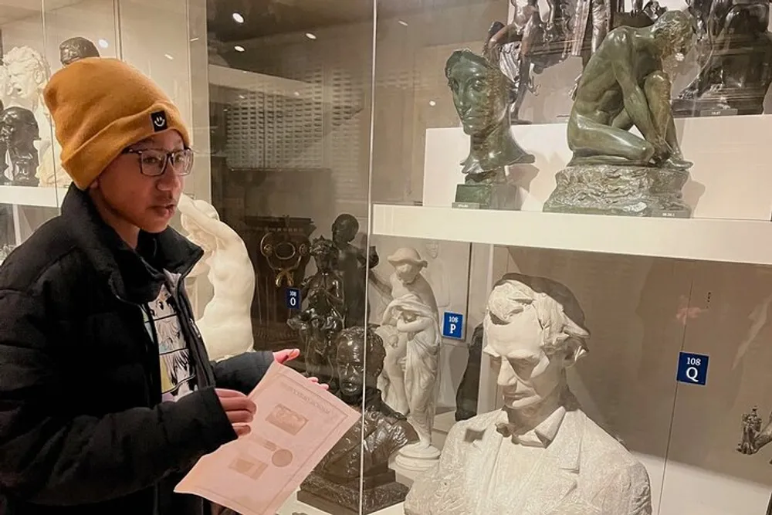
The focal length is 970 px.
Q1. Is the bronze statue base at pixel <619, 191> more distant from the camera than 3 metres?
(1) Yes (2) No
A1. 2

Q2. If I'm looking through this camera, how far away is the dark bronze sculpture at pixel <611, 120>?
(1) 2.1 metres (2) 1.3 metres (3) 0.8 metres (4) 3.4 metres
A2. 1

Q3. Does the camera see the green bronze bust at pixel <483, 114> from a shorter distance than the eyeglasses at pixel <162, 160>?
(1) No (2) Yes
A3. 1

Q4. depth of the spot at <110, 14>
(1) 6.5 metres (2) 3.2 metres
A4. 2

